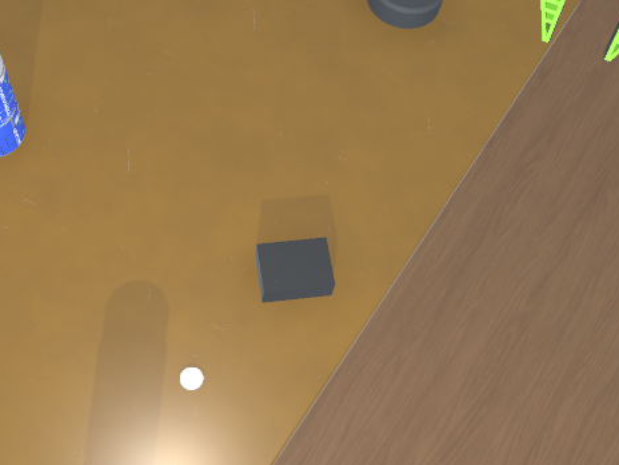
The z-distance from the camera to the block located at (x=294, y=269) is 85.3 centimetres.
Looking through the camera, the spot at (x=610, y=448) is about 148.1 centimetres away.
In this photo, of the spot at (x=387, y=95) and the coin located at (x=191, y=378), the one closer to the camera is the coin located at (x=191, y=378).
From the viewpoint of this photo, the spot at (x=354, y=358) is 150.0 centimetres away.
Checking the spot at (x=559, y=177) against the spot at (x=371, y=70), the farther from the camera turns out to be the spot at (x=559, y=177).
